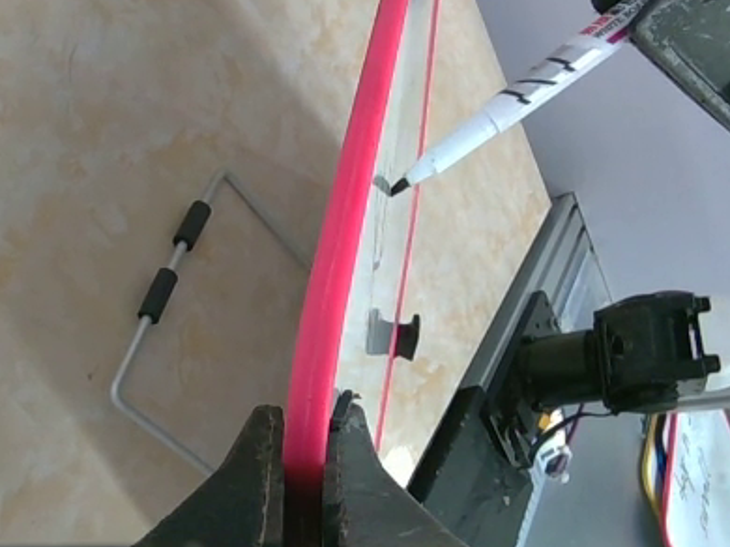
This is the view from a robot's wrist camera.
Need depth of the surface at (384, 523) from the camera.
9 centimetres

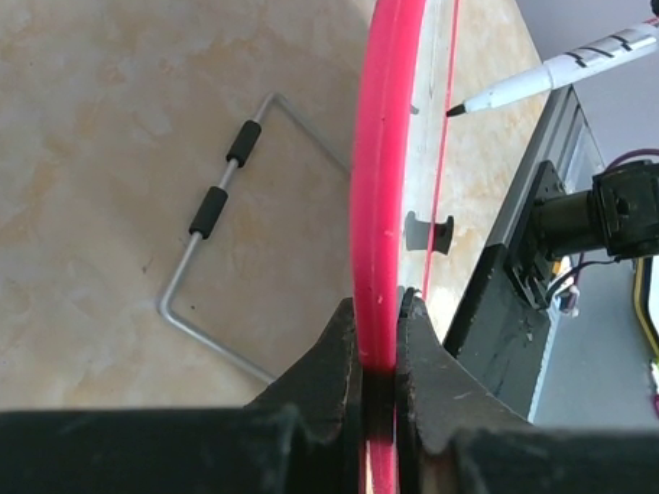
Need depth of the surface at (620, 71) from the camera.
75 centimetres

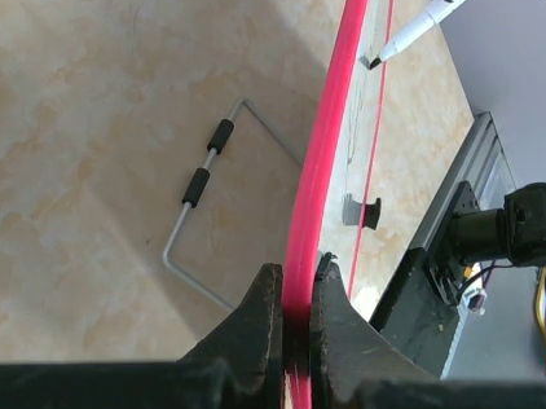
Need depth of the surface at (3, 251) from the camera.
24 centimetres

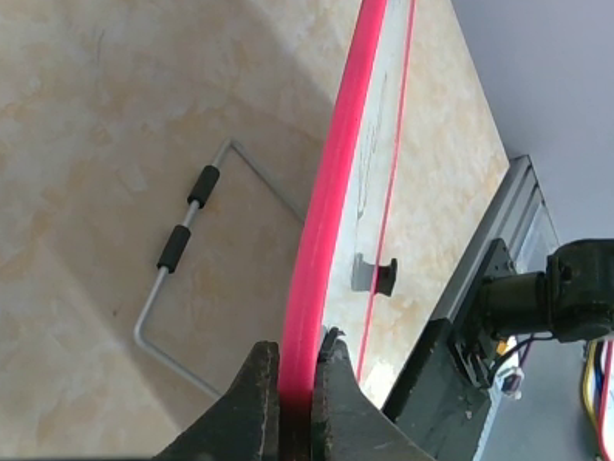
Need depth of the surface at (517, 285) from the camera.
61 centimetres

